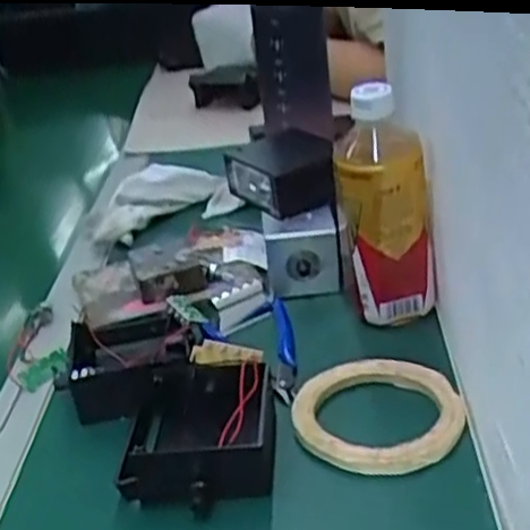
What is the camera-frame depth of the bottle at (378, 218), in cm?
66.3
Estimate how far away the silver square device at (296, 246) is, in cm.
74.0
